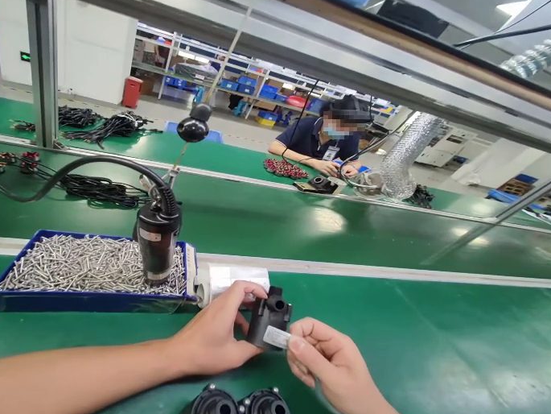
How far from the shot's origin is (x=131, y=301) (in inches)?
12.74

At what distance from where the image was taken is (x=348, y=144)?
61.94 inches

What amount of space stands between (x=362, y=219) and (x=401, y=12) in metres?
0.778

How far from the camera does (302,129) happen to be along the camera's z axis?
1.377m

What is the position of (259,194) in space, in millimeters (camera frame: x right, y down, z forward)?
(-58, -57, 827)

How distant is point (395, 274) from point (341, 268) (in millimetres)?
167

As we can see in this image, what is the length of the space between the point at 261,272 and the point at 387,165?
28.09 inches

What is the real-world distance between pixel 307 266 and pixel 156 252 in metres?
0.405

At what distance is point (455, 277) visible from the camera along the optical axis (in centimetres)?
85.5

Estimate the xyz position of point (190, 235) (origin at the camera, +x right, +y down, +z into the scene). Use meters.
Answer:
(-0.209, 0.092, 0.604)

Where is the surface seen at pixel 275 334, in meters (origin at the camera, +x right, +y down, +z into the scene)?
(-0.004, 0.191, 0.318)

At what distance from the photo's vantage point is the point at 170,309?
1.190ft

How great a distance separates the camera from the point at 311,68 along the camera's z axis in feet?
1.964

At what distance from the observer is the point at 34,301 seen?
28.3 cm

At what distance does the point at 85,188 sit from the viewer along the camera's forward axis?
1.699ft

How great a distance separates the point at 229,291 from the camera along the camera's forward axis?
0.336 metres

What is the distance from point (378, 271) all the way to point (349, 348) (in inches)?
15.84
